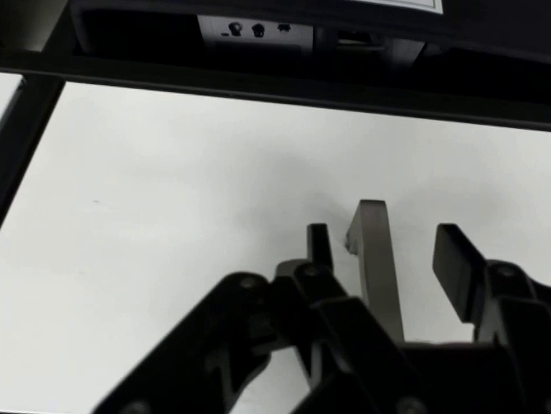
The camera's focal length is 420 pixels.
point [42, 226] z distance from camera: 8.0in
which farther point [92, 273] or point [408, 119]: Point [408, 119]
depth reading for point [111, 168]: 8.6in
